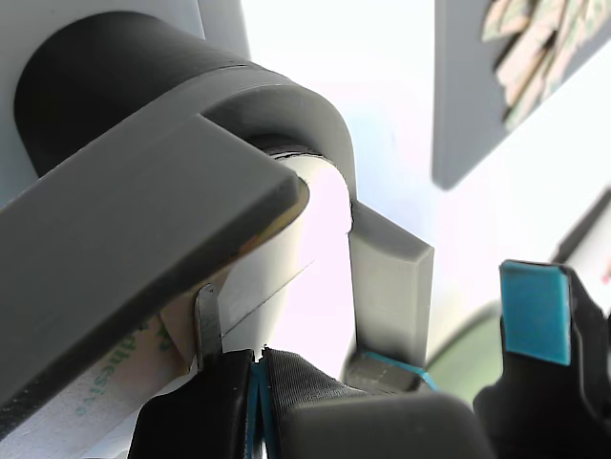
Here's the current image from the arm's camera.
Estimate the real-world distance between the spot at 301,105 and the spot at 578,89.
44.9 centimeters

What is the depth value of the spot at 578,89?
49.3 centimeters

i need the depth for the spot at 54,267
8.1 centimeters

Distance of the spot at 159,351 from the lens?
10.9 centimeters

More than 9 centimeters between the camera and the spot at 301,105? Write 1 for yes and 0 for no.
1

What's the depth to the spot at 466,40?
32.4 centimeters

